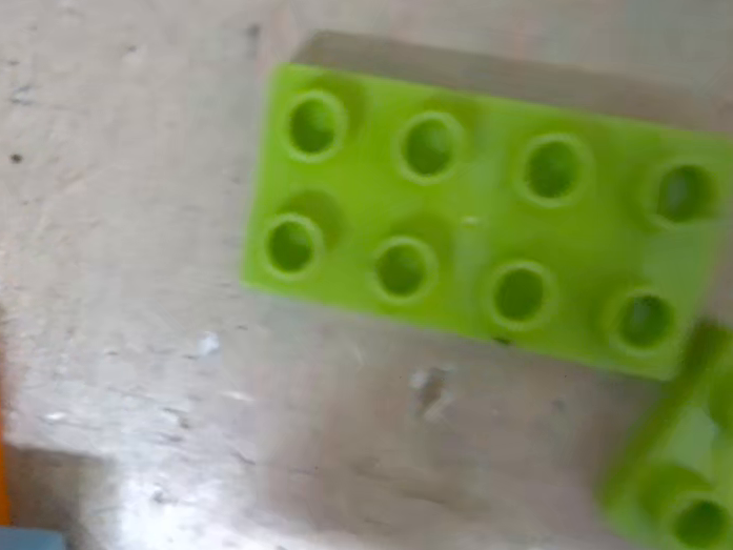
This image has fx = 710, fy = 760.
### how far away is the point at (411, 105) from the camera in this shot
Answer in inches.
4 inches.

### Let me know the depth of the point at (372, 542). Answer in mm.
125 millimeters.

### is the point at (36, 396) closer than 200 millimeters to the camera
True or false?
True.

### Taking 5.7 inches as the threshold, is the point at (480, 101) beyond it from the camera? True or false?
False.

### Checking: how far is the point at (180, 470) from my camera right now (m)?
0.12 meters.

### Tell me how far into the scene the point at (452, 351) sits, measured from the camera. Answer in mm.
120 millimeters.

